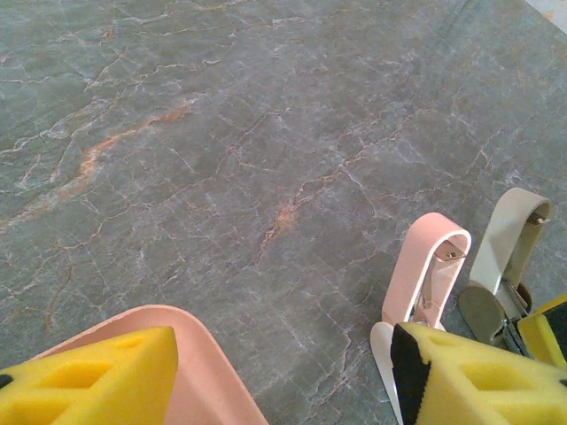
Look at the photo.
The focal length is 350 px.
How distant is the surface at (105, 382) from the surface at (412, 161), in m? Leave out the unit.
0.249
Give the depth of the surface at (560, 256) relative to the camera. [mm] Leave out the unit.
250
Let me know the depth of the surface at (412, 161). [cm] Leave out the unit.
26.3
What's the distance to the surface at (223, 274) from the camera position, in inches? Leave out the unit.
7.0
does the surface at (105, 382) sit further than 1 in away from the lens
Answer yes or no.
Yes.
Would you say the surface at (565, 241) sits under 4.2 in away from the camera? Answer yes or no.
No.
